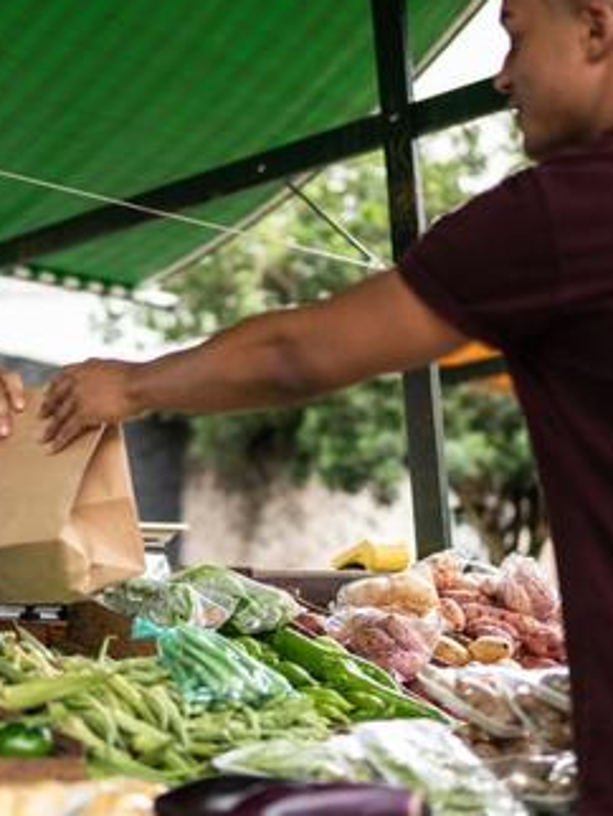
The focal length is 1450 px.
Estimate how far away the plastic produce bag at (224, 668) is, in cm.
342.2
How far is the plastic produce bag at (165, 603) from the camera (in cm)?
412.5
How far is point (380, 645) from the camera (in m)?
4.457
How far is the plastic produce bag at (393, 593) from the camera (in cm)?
491.0
